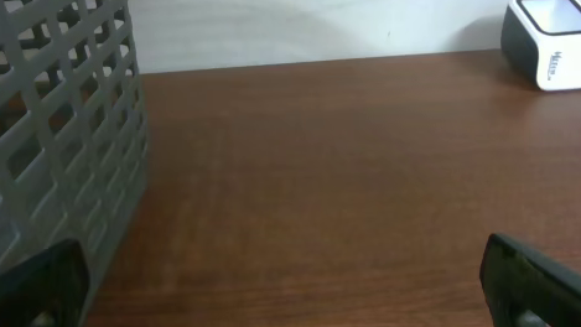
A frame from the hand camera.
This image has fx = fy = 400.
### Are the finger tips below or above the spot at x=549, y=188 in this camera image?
Below.

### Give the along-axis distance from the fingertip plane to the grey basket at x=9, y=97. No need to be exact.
9 cm.

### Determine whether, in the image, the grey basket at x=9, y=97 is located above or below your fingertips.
Above.

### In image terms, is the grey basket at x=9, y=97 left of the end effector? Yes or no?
Yes.

